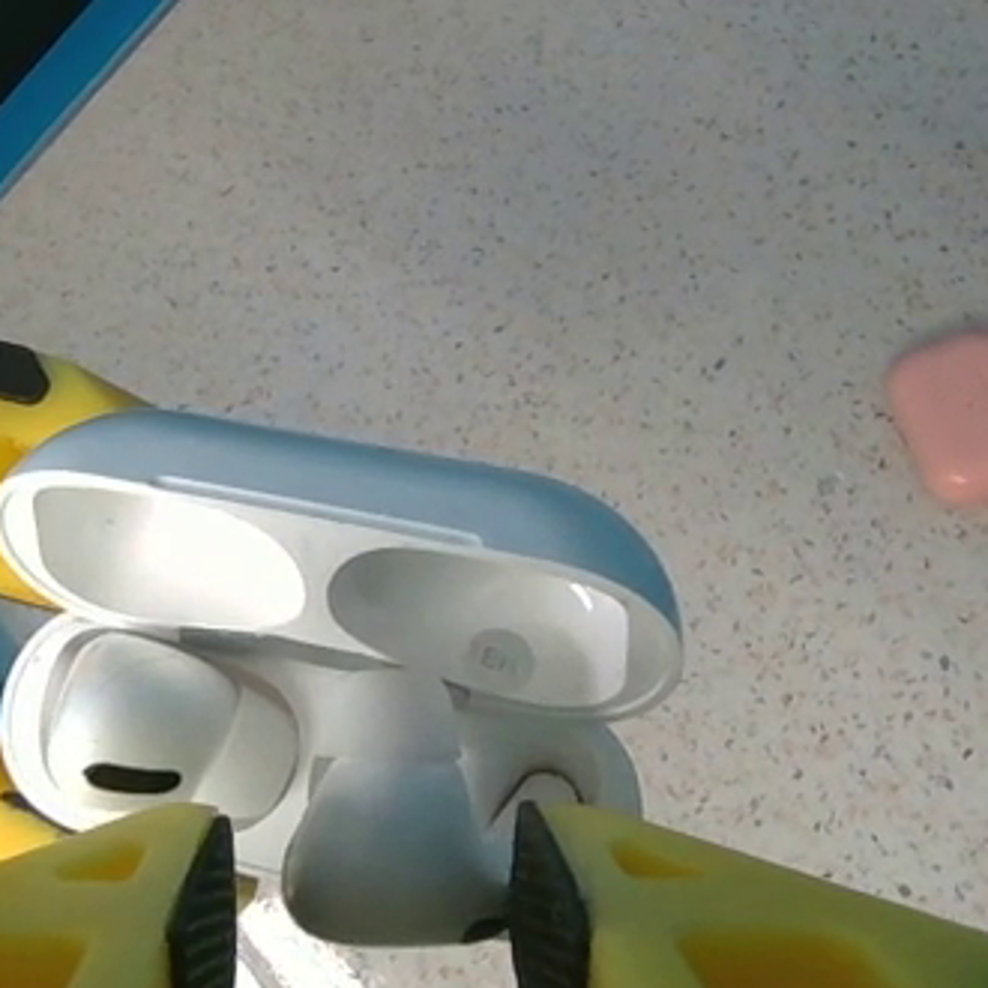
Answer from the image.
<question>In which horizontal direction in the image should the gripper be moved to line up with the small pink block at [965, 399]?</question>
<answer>right</answer>
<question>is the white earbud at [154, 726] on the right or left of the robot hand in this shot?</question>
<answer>left</answer>
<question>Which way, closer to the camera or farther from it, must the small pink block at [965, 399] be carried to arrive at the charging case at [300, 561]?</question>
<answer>closer</answer>
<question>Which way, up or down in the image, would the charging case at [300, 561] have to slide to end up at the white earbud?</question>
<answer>down</answer>
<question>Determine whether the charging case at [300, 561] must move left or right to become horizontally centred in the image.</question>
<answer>right</answer>
